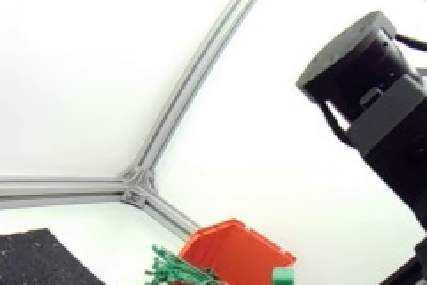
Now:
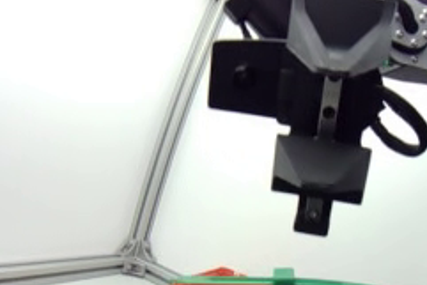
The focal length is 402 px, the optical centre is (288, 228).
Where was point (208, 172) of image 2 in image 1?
[232, 114]
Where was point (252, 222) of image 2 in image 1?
[268, 176]
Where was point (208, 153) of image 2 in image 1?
[236, 94]
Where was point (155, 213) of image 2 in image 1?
[165, 145]
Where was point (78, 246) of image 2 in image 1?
[82, 167]
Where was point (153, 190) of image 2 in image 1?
[170, 120]
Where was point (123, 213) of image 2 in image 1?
[134, 138]
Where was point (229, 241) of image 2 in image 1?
[240, 190]
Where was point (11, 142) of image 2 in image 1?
[39, 47]
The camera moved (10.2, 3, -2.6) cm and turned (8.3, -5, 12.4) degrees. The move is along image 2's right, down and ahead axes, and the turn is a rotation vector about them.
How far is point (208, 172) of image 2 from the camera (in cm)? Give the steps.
Same point in image 1: (232, 114)
Lens distortion: too large to triangulate
Depth by eye ≈ 92.0 cm
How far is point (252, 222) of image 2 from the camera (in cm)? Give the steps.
Same point in image 1: (268, 176)
Lens distortion: small
With the camera's turn undone = (268, 176) rotated by (-8.3, 5, -12.4) degrees = (299, 236)
Parallax in x = 299 - 252 = 47 px
Pixels from centre = 299 - 288 = 11 px
Depth = (focal length × move right - pixels from centre × move ahead) / parallax = (402 × 10.2 - 11 × (-2.6)) / 47 = (4100.4 - (-28.6)) / 47 = 4129 / 47 = 87.9 cm
